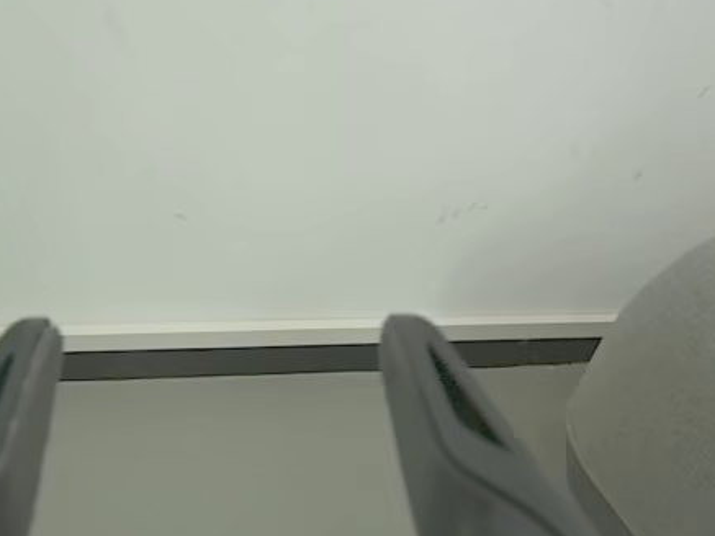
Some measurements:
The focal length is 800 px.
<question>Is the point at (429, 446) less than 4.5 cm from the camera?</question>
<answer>No</answer>
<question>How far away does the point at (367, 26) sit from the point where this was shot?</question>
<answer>70.0 cm</answer>
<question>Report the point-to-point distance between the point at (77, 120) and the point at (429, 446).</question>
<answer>62.9 cm</answer>
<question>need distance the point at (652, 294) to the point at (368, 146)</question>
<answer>27.2 cm</answer>
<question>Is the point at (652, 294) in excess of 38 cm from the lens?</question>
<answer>Yes</answer>
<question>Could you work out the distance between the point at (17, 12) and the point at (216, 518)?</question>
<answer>46.4 cm</answer>
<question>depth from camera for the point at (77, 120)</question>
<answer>65.0 cm</answer>
